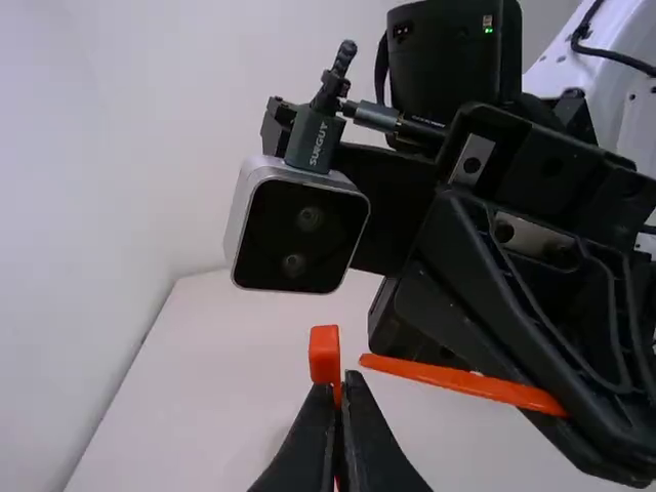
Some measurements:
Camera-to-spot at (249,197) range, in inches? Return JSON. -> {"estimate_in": 4.7}
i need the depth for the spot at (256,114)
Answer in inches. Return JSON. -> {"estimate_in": 34.4}
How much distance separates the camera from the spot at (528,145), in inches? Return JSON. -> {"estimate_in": 5.1}
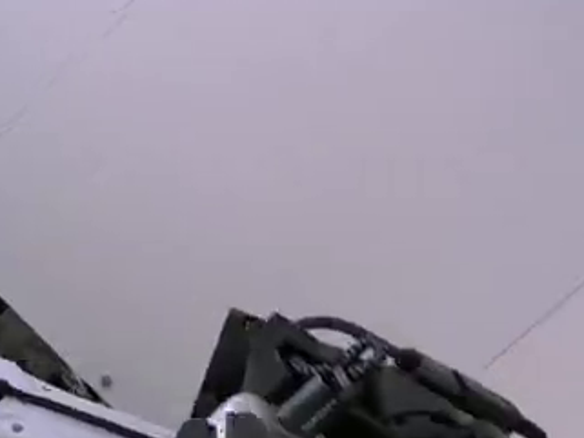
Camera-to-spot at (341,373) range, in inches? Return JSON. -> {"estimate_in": 8.3}
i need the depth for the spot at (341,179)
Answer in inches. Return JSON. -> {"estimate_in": 32.2}
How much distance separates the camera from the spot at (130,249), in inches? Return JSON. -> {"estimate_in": 32.2}
